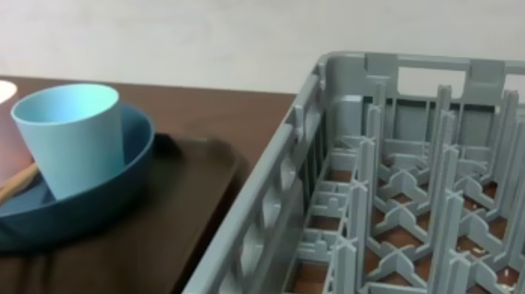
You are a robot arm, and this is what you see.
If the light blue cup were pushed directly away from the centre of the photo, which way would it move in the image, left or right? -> left
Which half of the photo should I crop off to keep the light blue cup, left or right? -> right
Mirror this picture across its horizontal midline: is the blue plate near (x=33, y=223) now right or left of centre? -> left
